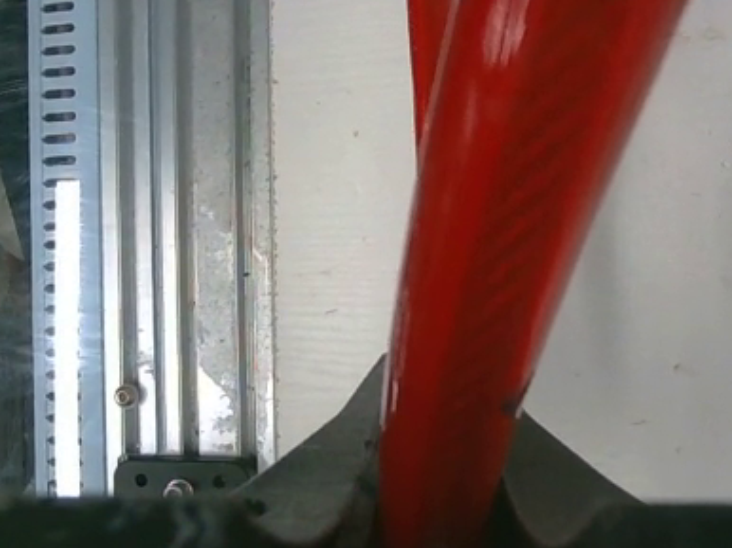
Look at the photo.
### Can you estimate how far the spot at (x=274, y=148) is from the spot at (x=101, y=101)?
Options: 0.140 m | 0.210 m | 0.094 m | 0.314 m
0.094 m

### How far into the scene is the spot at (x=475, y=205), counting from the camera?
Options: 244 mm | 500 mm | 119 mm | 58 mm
58 mm

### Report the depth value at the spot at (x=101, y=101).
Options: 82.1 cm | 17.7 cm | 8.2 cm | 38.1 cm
38.1 cm

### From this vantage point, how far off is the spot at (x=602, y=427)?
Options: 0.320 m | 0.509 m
0.320 m

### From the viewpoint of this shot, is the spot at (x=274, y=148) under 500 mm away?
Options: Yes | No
Yes

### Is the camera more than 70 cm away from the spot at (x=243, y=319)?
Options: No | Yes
No

